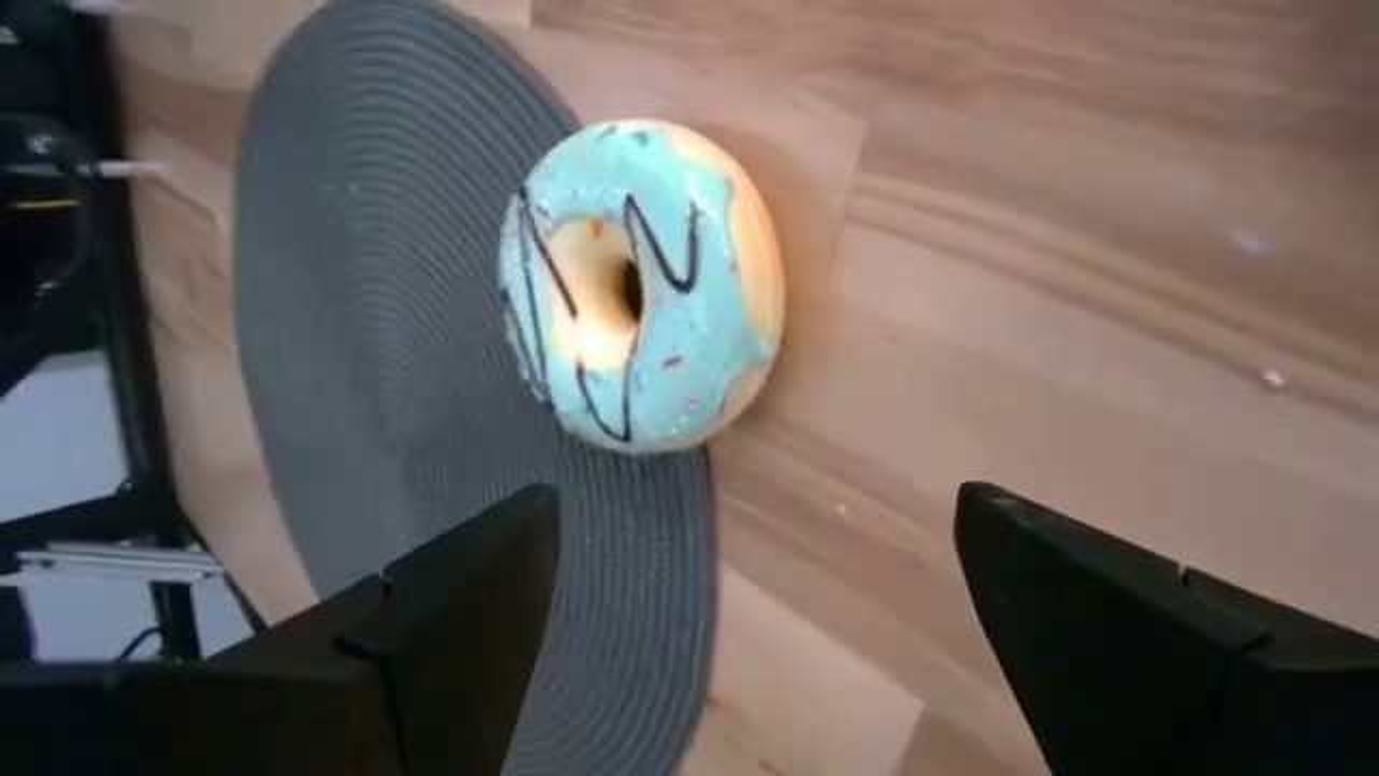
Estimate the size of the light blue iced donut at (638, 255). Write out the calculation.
Actual span ≈ 7.9 cm
Opposite edges: (642, 121), (642, 451)
Span in pixels = 451 − 121 = 330 px
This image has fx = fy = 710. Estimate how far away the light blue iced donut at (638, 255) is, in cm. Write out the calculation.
Depth = focal length × actual span / span in pixels = 710 × 7.9 / 330 = 17.0 cm
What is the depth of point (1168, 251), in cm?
12.1
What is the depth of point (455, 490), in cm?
29.6
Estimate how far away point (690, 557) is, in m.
0.212
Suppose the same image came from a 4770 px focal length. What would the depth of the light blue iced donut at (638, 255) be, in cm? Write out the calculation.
Depth = focal length × actual span / span in pixels = 4770 × 7.9 / 330 = 114.2 cm
